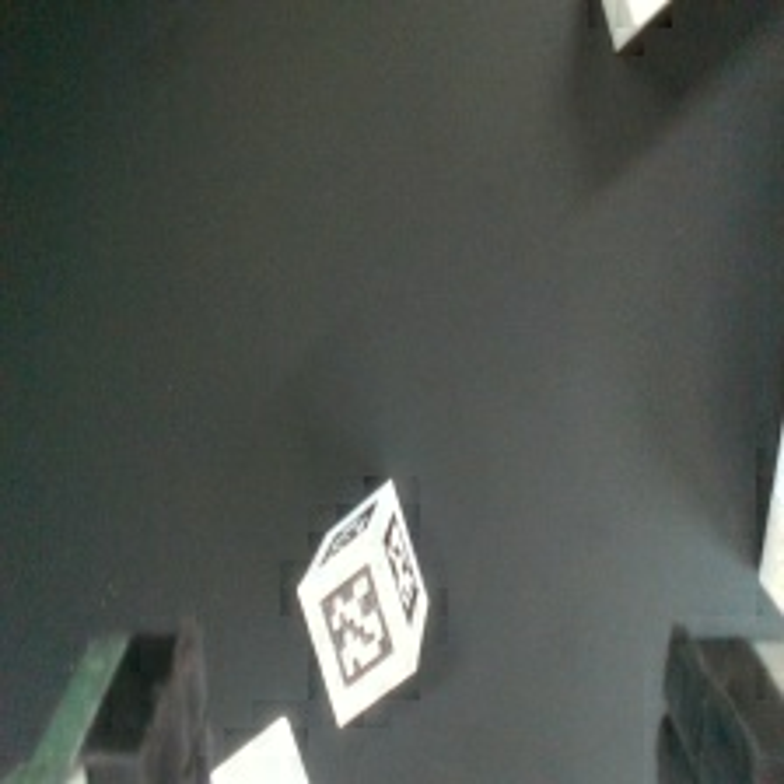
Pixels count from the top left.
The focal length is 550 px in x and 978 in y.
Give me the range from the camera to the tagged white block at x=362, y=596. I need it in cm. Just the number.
18.3
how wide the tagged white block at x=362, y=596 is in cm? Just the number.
4.1
